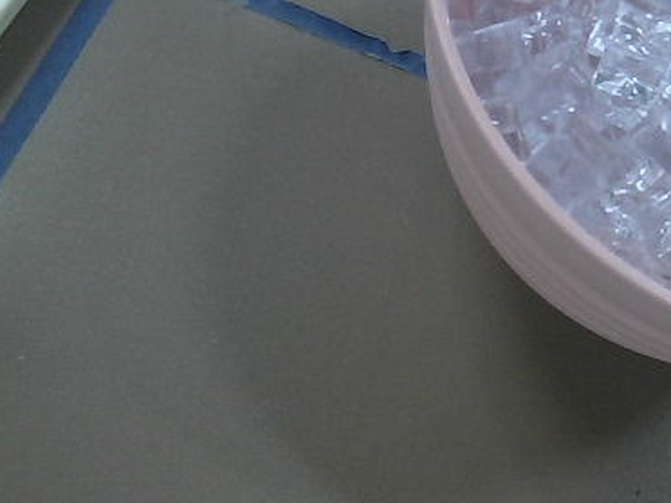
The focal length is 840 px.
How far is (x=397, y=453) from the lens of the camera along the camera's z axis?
258 mm

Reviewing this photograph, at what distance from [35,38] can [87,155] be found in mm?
50

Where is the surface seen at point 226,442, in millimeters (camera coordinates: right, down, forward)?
(-33, 58, 255)

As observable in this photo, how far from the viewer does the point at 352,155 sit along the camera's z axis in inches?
11.82

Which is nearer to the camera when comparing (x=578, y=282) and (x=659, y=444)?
(x=578, y=282)

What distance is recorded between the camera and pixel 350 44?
31.9 centimetres

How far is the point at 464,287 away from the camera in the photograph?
0.932 feet

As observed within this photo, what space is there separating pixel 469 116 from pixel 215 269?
11.2 cm

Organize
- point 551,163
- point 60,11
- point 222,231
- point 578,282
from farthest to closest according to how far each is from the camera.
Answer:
point 60,11, point 222,231, point 551,163, point 578,282

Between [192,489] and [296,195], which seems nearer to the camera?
[192,489]

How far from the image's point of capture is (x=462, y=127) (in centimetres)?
20.6

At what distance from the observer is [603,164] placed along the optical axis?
0.771 ft

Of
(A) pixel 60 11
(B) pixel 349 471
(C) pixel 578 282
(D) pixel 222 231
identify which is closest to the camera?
(C) pixel 578 282

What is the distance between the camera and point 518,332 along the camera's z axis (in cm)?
27.9

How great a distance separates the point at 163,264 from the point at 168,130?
0.162 feet

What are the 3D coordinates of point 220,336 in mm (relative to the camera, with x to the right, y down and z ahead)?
(-36, 27, 269)

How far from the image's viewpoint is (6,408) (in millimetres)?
253

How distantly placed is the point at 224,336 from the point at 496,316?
0.09 metres

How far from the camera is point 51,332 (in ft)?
0.86

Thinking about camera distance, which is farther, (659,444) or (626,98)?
(659,444)

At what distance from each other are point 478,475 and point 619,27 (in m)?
0.15

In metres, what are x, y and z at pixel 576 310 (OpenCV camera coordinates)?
(0.066, 0.016, 0.223)

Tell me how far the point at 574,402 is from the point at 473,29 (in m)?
0.12
